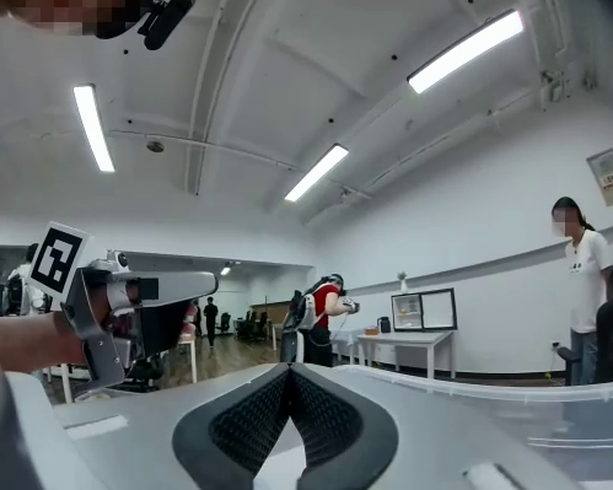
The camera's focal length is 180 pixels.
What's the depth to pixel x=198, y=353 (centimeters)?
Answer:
That's 368.6 centimeters.
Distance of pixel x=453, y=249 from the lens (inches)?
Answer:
Roughly 81.5 inches.
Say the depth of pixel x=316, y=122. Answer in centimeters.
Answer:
It's about 223.1 centimeters away.
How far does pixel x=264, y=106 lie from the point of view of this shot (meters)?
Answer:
That's 1.942 meters.
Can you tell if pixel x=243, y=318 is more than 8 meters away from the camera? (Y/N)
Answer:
N
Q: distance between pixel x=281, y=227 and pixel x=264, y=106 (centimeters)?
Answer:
Estimated: 240.5 centimeters.
